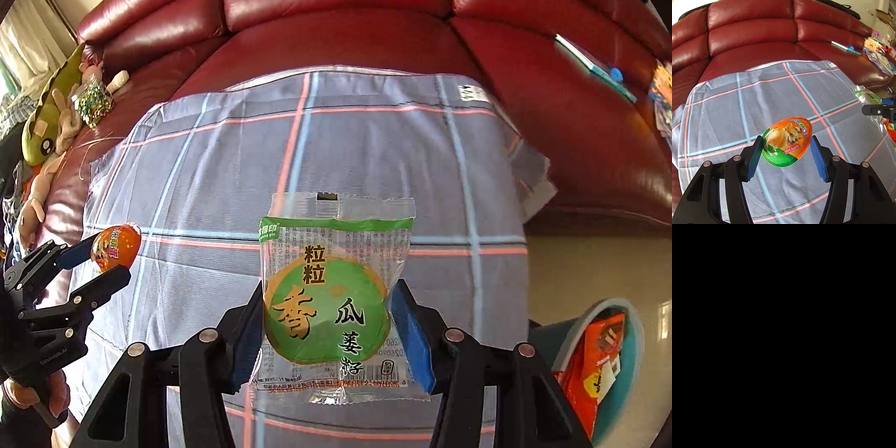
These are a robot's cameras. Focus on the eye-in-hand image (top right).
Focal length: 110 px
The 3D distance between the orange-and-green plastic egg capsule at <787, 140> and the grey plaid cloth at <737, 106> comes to 7.2 inches.
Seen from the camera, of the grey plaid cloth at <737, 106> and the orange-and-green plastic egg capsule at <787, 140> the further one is the grey plaid cloth.
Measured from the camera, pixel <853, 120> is 9.3 inches away.
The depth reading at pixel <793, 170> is 6.6 inches.
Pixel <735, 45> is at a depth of 23.1 inches.
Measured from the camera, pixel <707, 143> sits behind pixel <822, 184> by 1.1 inches.
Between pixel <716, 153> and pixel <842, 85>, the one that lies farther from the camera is pixel <842, 85>.
